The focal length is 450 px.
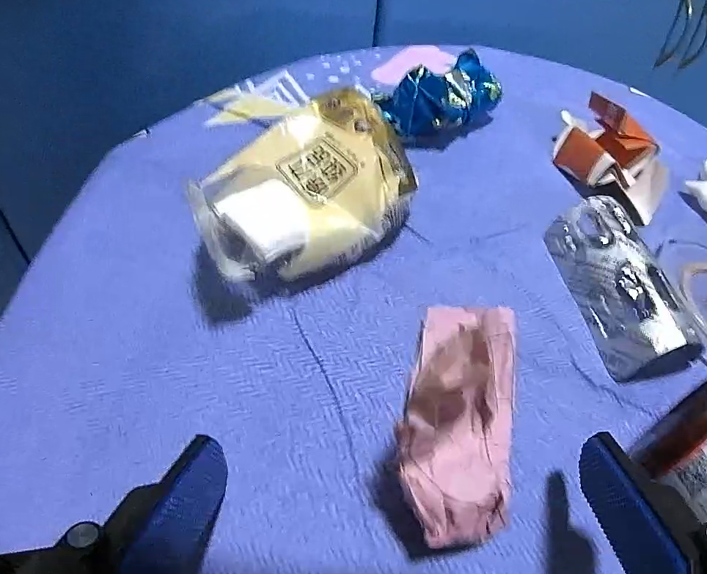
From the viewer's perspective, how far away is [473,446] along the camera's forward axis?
9.9 centimetres

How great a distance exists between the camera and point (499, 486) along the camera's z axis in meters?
0.094

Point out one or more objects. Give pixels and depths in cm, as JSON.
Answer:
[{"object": "blue cloth", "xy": [126, 379], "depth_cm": 12.9}, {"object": "blue foil wrapper", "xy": [441, 100], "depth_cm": 20.2}, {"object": "crumpled pink wrapper", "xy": [460, 430], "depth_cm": 10.0}, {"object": "orange carton", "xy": [610, 152], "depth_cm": 20.3}, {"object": "beige snack bag", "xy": [302, 196], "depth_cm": 15.3}, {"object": "silver foil pack", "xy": [625, 284], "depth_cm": 14.1}]

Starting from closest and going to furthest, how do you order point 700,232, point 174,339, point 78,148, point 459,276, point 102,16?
point 174,339 < point 459,276 < point 700,232 < point 102,16 < point 78,148

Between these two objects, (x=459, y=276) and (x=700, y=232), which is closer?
(x=459, y=276)

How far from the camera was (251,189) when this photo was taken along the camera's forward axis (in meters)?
0.150

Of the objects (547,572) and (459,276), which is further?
(459,276)

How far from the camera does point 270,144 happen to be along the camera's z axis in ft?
0.522

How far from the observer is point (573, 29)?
35.4 cm

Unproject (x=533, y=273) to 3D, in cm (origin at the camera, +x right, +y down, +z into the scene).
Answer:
(6.9, -0.6, 16.6)

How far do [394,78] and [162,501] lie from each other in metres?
0.261

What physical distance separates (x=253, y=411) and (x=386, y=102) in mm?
161

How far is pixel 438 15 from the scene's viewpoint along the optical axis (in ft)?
1.076

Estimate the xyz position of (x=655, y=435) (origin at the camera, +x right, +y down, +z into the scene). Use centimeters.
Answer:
(8.1, 3.9, 9.8)

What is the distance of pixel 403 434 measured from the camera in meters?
0.087

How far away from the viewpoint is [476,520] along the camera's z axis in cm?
8.9

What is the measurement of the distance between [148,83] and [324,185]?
9.75 inches
